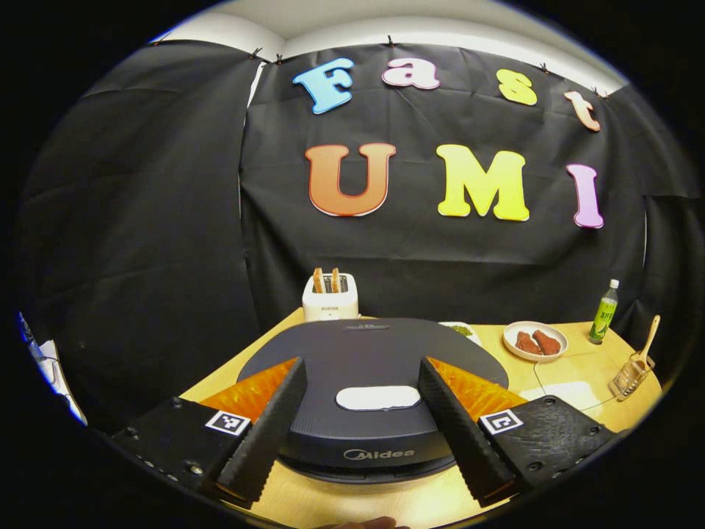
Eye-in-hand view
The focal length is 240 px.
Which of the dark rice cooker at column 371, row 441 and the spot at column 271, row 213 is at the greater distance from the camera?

I think the spot at column 271, row 213.

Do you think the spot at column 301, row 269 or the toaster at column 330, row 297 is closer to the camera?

It's the toaster at column 330, row 297.

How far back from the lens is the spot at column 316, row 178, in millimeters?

The spot at column 316, row 178 sits about 726 millimeters away.

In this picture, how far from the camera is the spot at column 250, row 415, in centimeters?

It's about 7.8 centimeters away.

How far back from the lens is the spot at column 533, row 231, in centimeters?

Around 60.5 centimeters.

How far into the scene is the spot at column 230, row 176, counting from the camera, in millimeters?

Roughly 716 millimeters from the viewpoint.

